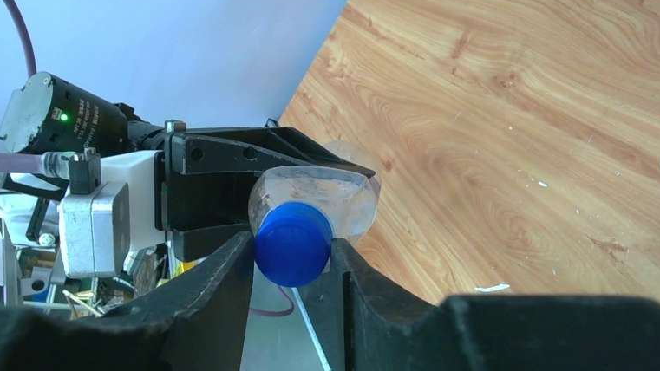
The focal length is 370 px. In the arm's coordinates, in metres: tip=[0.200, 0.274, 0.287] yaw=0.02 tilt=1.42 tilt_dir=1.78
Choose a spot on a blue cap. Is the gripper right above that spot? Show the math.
Blue cap: at (295, 230)
Spot straight below the gripper: (561, 308)
Gap right in the picture ~ 0.011 m, after correcting for the viewing angle (in raw pixels, the point is left of the landing spot)
Gap up in the picture ~ 0.001 m
Picture right, in the arm's axes = (cos(yaw), sin(yaw)) = (cos(0.02), sin(0.02)) = (1.000, 0.020)
Picture up, in the arm's axes = (-sin(yaw), cos(yaw)) = (-0.020, 1.000)
Move = gap right * picture right + gap up * picture up = 0.011 * (1.000, 0.020) + 0.001 * (-0.020, 1.000) = (0.011, 0.001) m
Target = tip + move = (0.200, 0.274) + (0.011, 0.001) = (0.211, 0.275) m
Length of the move = sqrt(0.011**2 + 0.001**2) = 0.011 m
Lined up (within 0.02 m)? 0.011 < 0.02, so yes
